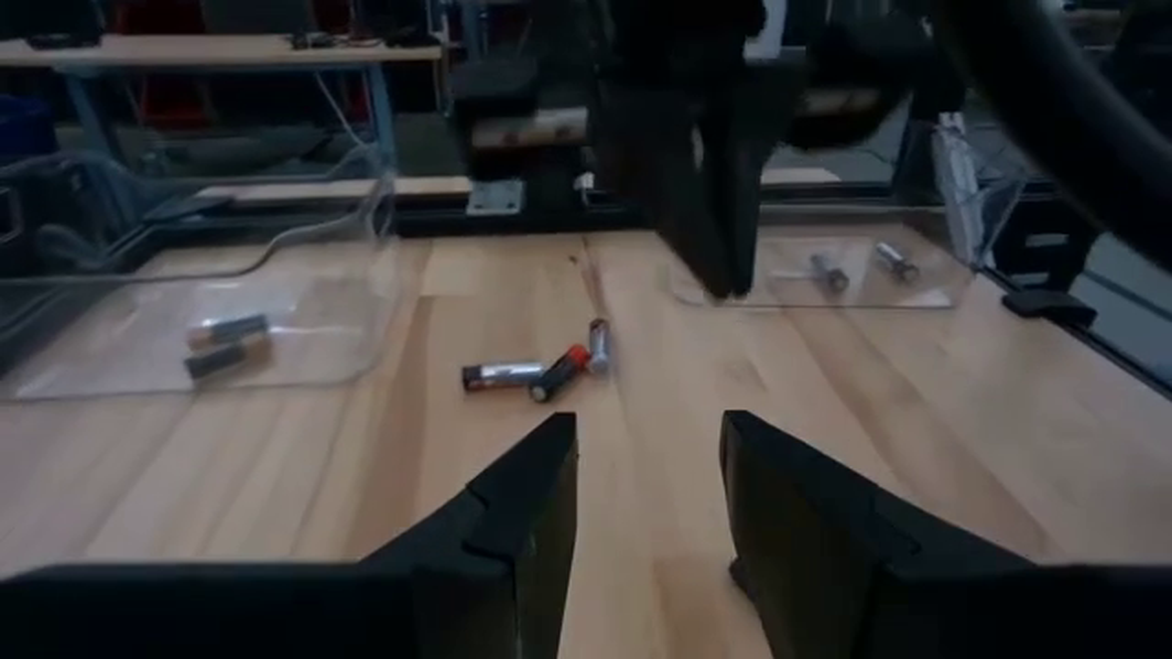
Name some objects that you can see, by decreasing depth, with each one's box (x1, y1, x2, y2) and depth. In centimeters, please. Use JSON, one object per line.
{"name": "wooden desk", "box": [0, 35, 443, 68], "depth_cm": 240.0}
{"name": "clear plastic tray", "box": [668, 124, 1027, 309], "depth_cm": 52.4}
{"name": "battery", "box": [875, 242, 921, 284], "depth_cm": 50.1}
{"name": "battery", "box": [809, 253, 850, 293], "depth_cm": 48.7}
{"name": "clear plastic tray", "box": [0, 150, 397, 399], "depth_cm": 46.8}
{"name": "battery", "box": [588, 319, 612, 375], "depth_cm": 39.4}
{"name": "battery", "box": [187, 315, 269, 351], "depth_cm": 38.7}
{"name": "battery", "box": [185, 333, 271, 383], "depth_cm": 38.3}
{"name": "battery", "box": [529, 344, 591, 403], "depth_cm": 37.3}
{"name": "battery", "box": [461, 361, 544, 392], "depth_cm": 36.2}
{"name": "wooden desk", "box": [0, 232, 1172, 659], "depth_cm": 33.5}

